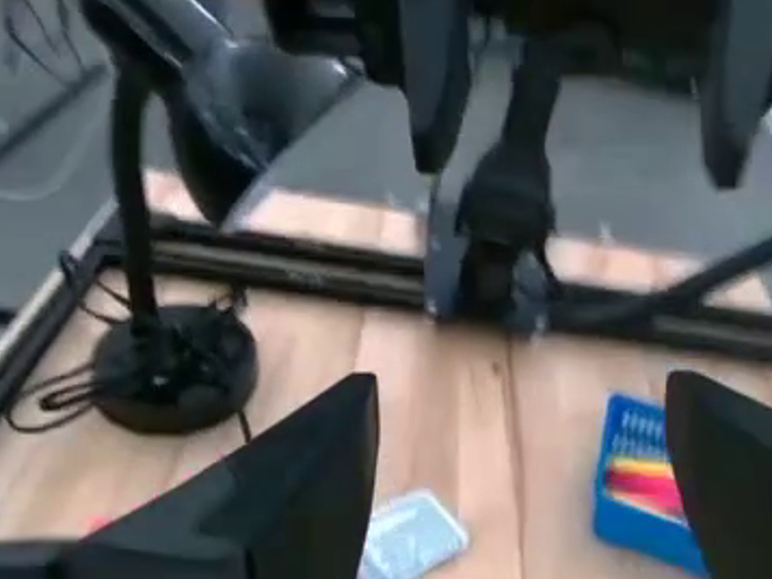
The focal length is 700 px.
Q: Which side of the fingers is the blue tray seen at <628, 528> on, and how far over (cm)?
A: Right: 10.9cm.
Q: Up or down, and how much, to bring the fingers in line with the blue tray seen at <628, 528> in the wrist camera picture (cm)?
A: Down: 28.6cm.
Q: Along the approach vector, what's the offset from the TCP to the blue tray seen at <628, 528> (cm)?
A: Roughly 32.5cm.
